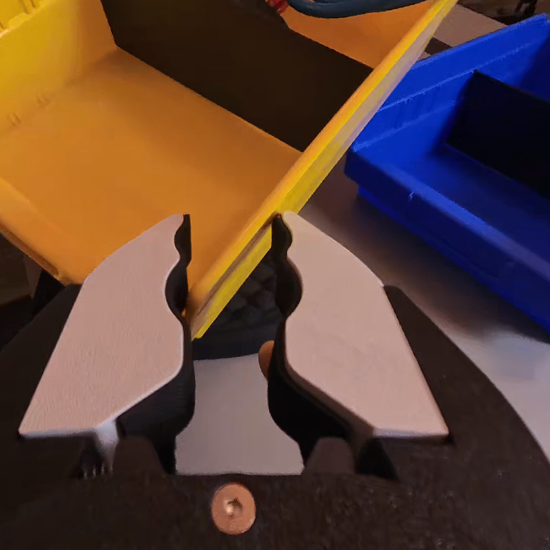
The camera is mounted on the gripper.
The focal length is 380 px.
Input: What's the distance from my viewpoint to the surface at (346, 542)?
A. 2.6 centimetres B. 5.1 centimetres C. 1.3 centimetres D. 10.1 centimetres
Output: B
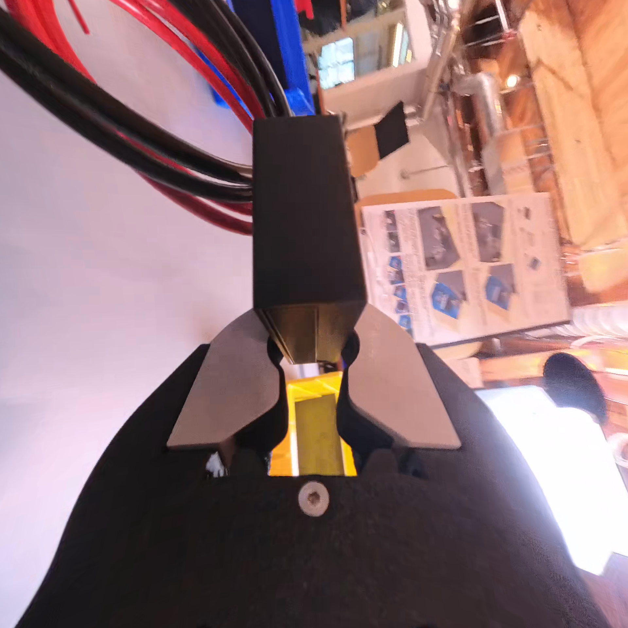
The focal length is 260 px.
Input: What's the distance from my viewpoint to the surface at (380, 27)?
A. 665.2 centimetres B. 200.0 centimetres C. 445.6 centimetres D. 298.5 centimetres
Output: C
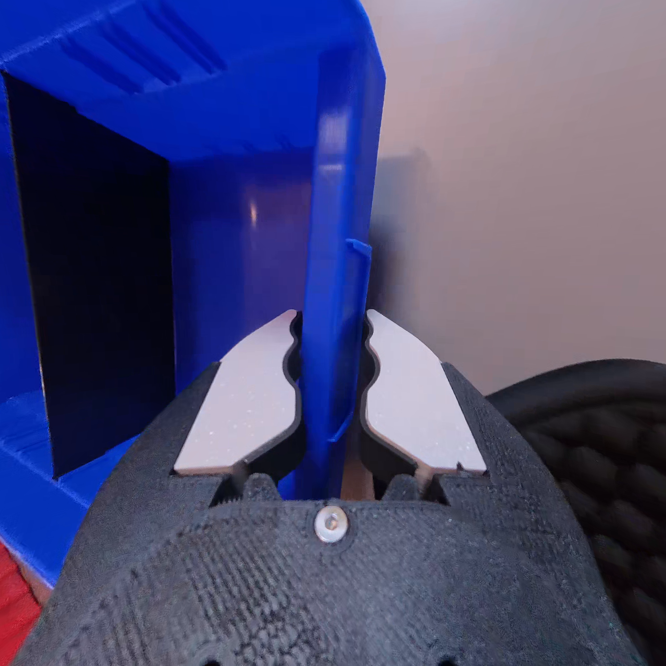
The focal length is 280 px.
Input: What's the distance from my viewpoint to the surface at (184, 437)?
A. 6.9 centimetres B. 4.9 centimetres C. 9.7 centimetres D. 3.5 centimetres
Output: A
